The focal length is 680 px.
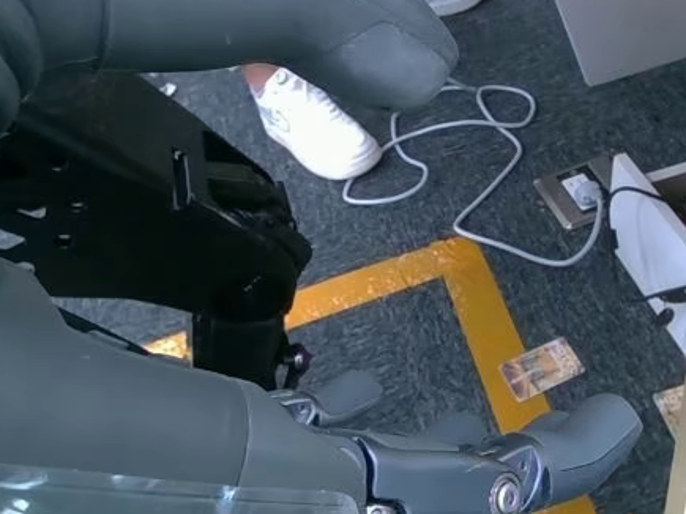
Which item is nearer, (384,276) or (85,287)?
(85,287)

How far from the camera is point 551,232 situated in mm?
993

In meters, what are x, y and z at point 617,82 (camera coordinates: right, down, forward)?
(0.522, -0.333, 1.222)

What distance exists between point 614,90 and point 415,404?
28.85 inches

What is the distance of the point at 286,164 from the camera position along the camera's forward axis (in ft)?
4.255

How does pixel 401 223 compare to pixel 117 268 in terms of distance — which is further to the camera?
pixel 401 223

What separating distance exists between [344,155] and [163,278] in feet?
2.576

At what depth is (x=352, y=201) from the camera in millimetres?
1163

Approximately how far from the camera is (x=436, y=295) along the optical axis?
0.972 metres

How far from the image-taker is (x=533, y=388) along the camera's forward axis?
0.825m

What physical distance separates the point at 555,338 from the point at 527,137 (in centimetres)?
44.4

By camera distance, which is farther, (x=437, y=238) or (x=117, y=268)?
(x=437, y=238)

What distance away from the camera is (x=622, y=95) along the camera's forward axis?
118.8cm

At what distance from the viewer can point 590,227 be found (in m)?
0.971

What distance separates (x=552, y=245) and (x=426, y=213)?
0.216m

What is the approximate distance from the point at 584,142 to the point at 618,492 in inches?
24.74

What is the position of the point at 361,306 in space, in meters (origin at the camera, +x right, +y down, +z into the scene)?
(0.031, 0.072, 0.997)

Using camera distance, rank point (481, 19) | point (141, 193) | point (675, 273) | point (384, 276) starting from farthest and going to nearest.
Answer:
point (481, 19), point (384, 276), point (675, 273), point (141, 193)

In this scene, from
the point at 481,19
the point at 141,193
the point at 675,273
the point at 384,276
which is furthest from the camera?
the point at 481,19

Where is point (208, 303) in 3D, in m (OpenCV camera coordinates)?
(-0.085, 0.030, 0.466)

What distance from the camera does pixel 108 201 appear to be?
1.291 ft

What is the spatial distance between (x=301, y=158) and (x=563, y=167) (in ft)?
1.533

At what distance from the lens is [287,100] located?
4.106 ft
